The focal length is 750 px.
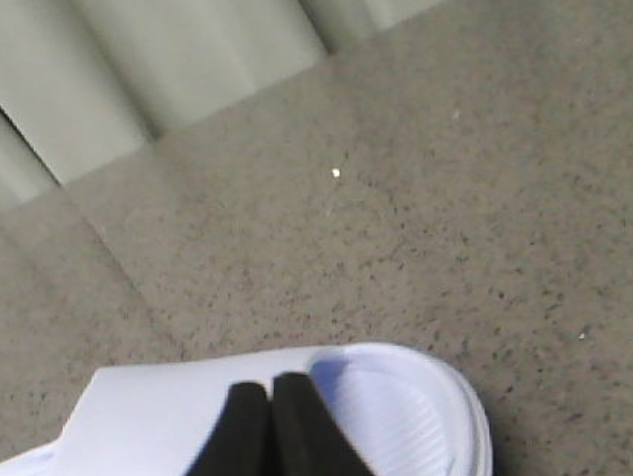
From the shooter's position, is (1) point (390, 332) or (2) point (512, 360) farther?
(1) point (390, 332)

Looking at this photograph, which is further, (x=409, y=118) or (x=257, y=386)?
(x=409, y=118)

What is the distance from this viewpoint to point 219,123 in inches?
23.44

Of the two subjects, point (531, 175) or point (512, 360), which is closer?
point (512, 360)

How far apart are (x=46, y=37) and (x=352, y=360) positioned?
1.449ft

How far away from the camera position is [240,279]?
1.251ft

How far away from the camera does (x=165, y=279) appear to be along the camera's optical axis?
1.375ft

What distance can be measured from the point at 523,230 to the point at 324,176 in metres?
0.147

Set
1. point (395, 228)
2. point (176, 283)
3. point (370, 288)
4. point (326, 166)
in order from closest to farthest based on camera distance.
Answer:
point (370, 288), point (395, 228), point (176, 283), point (326, 166)

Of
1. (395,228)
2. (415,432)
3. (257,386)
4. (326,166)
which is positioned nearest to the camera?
(257,386)

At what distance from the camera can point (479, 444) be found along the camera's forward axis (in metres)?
0.204

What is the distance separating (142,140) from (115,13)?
10.6 cm

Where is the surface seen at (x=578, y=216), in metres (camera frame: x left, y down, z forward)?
(-0.102, -0.008, 0.302)

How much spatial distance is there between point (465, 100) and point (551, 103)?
5.7cm

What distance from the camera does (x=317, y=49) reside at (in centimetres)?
60.1

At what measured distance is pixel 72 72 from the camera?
0.595 meters

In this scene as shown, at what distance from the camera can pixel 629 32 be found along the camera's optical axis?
1.319 ft

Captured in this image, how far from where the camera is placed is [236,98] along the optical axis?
0.621 meters

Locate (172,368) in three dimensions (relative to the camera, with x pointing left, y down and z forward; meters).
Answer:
(0.050, 0.045, 0.258)

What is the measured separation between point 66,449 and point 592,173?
0.231m

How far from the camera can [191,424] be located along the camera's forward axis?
0.736ft

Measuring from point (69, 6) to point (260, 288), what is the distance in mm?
338

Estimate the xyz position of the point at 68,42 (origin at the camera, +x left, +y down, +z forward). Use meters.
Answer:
(0.197, -0.155, 0.582)
